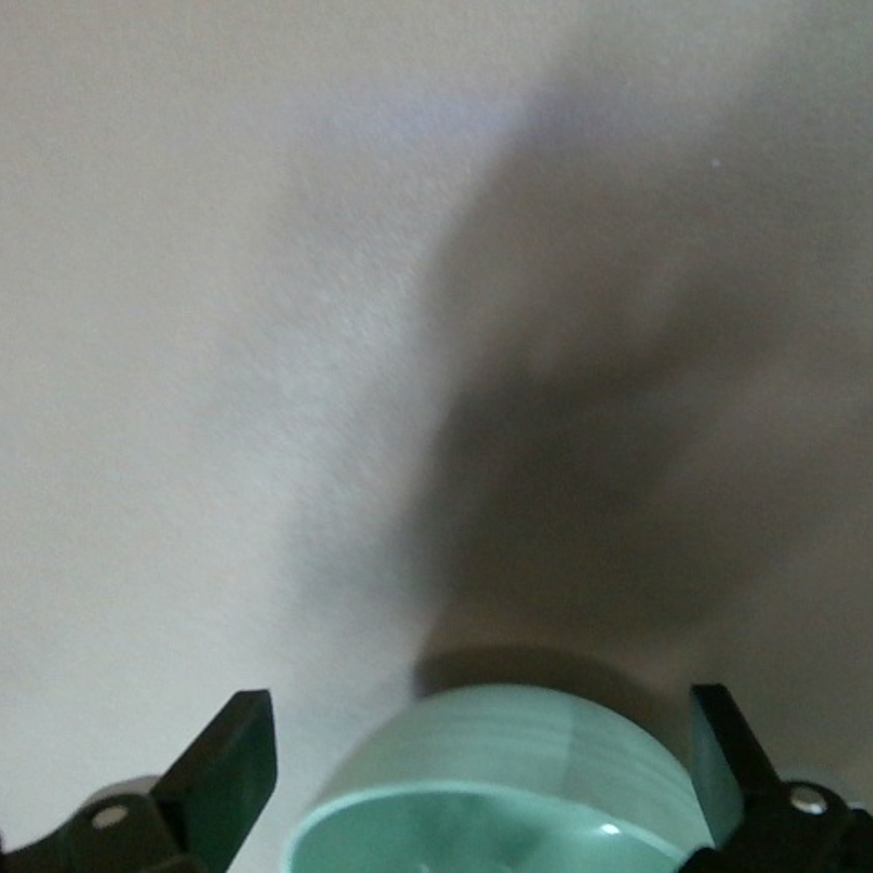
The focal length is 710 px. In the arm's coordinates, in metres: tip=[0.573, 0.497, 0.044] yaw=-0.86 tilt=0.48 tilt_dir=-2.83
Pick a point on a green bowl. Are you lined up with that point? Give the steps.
Green bowl: pixel (488, 777)
Spot straight below the gripper: (522, 569)
Offset right in the picture ≈ 0.003 m
Offset up in the picture ≈ -0.016 m
Picture right, in the arm's axes = (cos(yaw), sin(yaw)) = (cos(-0.86), sin(-0.86)) = (0.652, -0.758)
Picture up, in the arm's axes = (-sin(yaw), cos(yaw)) = (0.758, 0.652)
Move = offset right × picture right + offset up × picture up = 0.003 × (0.652, -0.758) + (-0.016) × (0.758, 0.652) = (-0.010, -0.013) m
Goal = tip + move = (0.573, 0.497) + (-0.010, -0.013) = (0.563, 0.484) m
Distance to move = √((-0.010)² + (-0.013)²) = 0.016 m
Lined up (within 0.02 m)? 0.016 < 0.02, so yes
